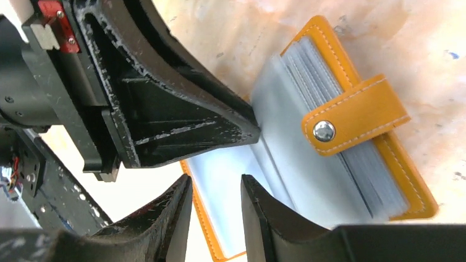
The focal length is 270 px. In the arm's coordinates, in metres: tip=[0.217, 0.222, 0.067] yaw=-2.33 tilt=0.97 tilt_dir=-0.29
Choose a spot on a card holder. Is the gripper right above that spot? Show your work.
Card holder: at (330, 193)
Going straight down, the gripper lands at: (257, 168)
Offset right in the image ≈ 0.054 m
Offset up in the image ≈ -0.007 m
Image right, in the arm's axes = (cos(yaw), sin(yaw)) = (cos(-2.33), sin(-2.33)) = (-0.688, -0.725)
Image up, in the arm's axes = (-sin(yaw), cos(yaw)) = (0.725, -0.688)
Move = offset right × image right + offset up × image up = 0.054 × (-0.688, -0.725) + (-0.007) × (0.725, -0.688) = (-0.042, -0.034) m
Target = tip + move = (0.217, 0.222) + (-0.042, -0.034) = (0.175, 0.188) m
Length of the move = √((-0.042)² + (-0.034)²) = 0.054 m
Lined up (within 0.02 m)? 0.054 ≥ 0.02, so no
